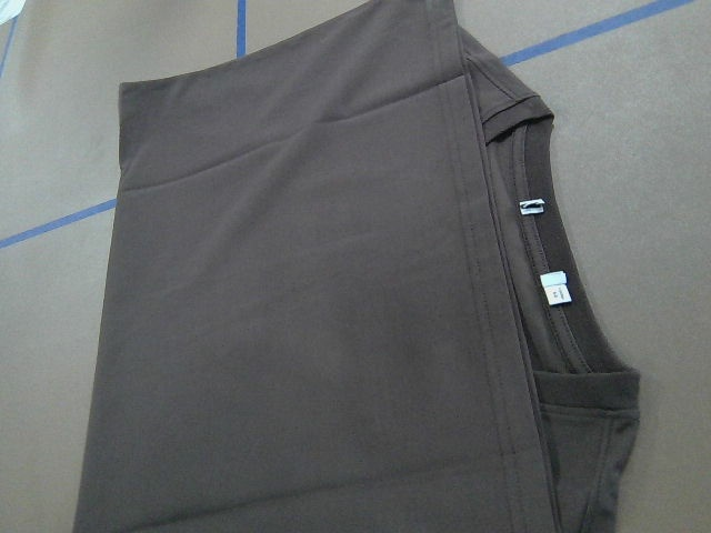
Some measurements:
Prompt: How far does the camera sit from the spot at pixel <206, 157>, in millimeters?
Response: The camera is 452 millimeters from the spot at pixel <206, 157>.

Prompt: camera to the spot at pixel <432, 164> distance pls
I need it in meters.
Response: It's 0.353 meters away.

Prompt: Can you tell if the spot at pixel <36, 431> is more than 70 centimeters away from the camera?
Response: no

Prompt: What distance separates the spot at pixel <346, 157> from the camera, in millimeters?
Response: About 387 millimeters.

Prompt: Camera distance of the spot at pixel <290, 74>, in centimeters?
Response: 44.8 centimeters or so.

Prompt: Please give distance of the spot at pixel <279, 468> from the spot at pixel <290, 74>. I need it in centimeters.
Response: The distance is about 32.0 centimeters.

